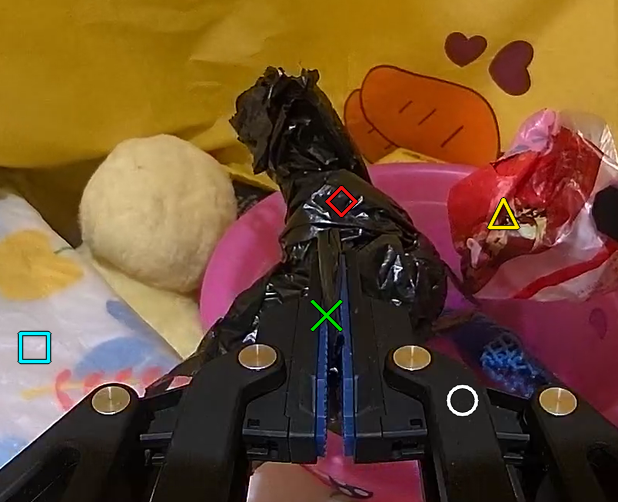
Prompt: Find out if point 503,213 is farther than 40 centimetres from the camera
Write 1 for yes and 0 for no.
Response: 0

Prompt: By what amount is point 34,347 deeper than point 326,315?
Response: About 14.9 centimetres

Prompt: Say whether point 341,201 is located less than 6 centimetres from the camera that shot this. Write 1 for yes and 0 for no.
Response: 0

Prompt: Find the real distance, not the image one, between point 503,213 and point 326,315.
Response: About 9.7 centimetres

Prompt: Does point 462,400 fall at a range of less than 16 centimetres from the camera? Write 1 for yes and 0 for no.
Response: 1

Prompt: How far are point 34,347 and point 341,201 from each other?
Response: About 22.2 centimetres

